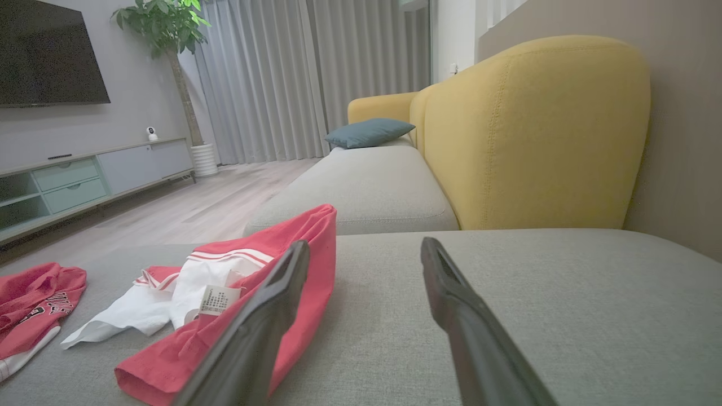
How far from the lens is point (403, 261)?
1.236 feet

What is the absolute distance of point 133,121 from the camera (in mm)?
2676

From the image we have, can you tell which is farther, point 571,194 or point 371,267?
point 571,194

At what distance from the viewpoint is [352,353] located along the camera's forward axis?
0.801ft

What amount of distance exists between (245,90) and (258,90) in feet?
0.62

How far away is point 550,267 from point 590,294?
2.27 inches

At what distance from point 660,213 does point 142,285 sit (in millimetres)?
858

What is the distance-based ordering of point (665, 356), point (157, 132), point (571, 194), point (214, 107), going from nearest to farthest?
point (665, 356) → point (571, 194) → point (157, 132) → point (214, 107)

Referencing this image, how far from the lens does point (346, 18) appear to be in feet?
10.58

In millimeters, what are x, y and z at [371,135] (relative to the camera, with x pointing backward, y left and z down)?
(-1700, -62, -552)

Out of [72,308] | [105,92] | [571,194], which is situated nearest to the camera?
[72,308]

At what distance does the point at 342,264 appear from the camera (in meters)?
0.38

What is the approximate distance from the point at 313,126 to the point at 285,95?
0.53 m

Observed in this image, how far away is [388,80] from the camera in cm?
342.2

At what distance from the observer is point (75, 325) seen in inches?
12.71

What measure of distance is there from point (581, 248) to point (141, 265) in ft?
2.25

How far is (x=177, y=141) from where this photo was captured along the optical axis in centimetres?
277.1

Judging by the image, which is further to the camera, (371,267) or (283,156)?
(283,156)

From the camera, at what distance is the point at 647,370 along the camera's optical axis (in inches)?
8.00

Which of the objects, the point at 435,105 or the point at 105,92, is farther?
the point at 105,92

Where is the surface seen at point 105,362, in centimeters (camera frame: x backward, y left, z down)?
(-26.5, 25.5, 13.6)

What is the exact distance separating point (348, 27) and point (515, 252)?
3.75 m

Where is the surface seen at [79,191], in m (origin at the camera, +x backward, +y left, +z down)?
(-1.874, 1.973, -0.237)
